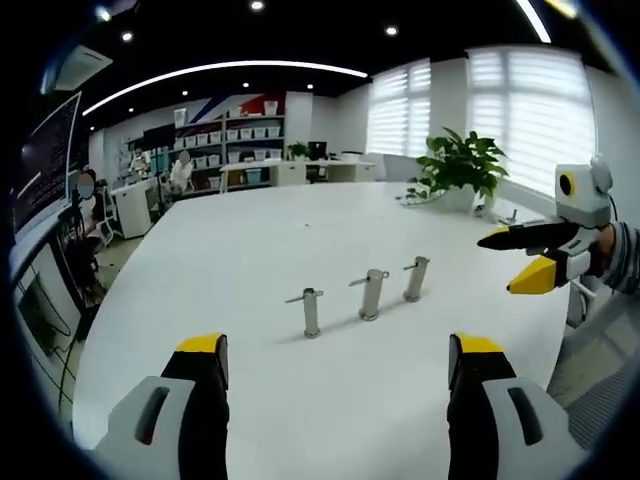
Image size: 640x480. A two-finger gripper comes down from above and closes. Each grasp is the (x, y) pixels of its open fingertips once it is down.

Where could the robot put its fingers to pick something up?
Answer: [[396, 274], [437, 282]]

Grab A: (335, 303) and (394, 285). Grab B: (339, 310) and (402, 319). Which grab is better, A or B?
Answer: A

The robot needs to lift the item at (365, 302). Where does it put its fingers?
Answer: [[359, 287], [386, 302]]

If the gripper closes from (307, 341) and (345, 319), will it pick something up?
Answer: No

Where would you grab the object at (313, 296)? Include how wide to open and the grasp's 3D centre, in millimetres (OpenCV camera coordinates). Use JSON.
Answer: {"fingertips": [[282, 314], [336, 313]], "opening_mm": 58, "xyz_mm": [-25, 74, 216]}

